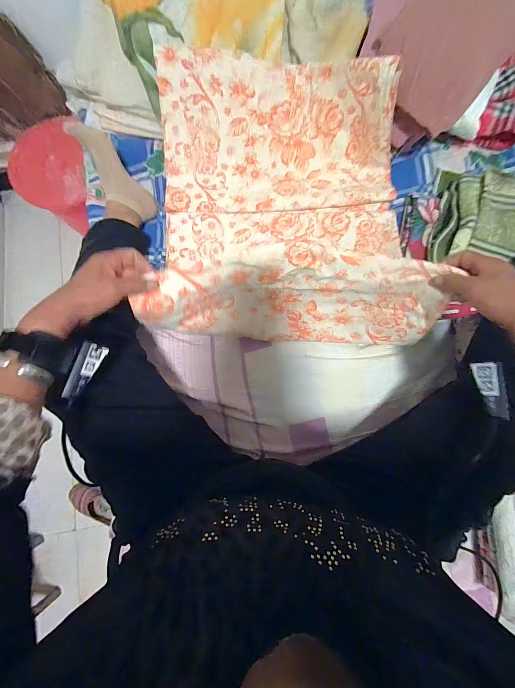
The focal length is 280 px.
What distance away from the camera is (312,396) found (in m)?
0.550

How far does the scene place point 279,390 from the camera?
21.53 inches

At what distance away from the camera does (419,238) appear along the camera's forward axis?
574 millimetres

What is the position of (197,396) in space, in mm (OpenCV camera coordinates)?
(-115, 101, 533)

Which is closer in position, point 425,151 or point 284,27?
point 284,27

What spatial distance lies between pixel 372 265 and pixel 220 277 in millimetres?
219

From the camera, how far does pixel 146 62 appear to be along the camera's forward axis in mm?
540

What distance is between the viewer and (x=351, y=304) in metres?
0.472

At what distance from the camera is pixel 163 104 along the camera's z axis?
563mm

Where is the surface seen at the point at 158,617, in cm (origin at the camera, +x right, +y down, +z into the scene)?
(-5.9, 16.1, 16.5)

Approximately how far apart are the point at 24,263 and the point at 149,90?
42.55 inches

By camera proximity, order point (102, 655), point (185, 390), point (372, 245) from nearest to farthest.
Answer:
point (102, 655) → point (185, 390) → point (372, 245)

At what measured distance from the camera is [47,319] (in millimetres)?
289

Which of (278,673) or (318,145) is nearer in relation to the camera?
(278,673)

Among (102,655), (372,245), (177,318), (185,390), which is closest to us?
(102,655)

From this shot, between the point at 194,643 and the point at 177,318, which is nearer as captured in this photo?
the point at 194,643

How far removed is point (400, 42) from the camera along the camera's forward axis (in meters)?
0.488

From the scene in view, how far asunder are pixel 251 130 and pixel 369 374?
1.809 feet

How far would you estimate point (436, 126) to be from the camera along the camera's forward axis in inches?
20.13

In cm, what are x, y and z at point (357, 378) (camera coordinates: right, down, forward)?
(19.7, 6.8, 54.7)

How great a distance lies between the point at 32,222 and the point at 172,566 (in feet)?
5.454

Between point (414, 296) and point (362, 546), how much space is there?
351 millimetres

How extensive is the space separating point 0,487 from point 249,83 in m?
0.724
